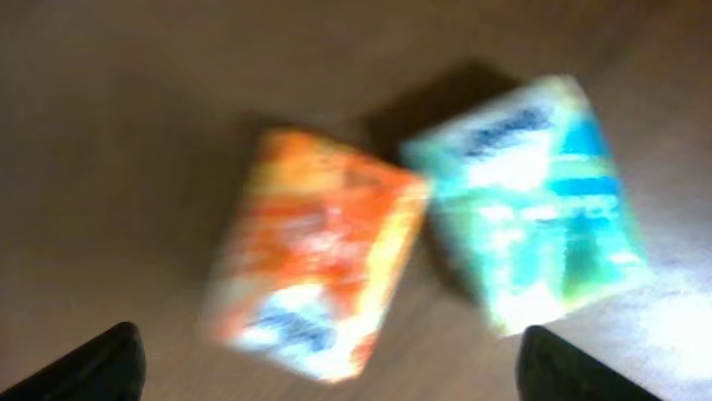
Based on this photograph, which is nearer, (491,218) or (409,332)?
(491,218)

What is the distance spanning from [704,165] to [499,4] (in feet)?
0.32

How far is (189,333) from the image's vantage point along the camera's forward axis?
6.97 inches

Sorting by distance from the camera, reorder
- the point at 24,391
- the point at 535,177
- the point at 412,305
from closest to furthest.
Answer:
the point at 24,391 < the point at 535,177 < the point at 412,305

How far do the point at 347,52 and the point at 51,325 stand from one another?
0.16 metres

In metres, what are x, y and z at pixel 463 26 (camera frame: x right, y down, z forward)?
(0.039, -0.063, 0.166)

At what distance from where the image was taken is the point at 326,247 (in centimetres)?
16.2

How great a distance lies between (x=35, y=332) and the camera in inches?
6.88

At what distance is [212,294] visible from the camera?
176 mm

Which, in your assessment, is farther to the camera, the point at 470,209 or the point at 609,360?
the point at 609,360

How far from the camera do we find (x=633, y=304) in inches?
7.19

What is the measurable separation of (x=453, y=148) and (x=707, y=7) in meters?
0.11

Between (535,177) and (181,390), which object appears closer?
(535,177)

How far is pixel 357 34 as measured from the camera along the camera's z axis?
6.49 inches

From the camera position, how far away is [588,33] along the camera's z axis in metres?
0.17

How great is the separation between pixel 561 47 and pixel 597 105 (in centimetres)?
2.5

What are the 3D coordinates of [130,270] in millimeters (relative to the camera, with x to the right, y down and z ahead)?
(-87, 27, 173)

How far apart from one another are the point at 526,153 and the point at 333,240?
2.84 inches

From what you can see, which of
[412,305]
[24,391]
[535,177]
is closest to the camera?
[24,391]

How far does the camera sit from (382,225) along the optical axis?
6.40 inches

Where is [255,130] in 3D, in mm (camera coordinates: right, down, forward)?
(-37, -26, 168)

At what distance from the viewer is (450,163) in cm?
15.9

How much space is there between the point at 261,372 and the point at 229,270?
0.143 feet
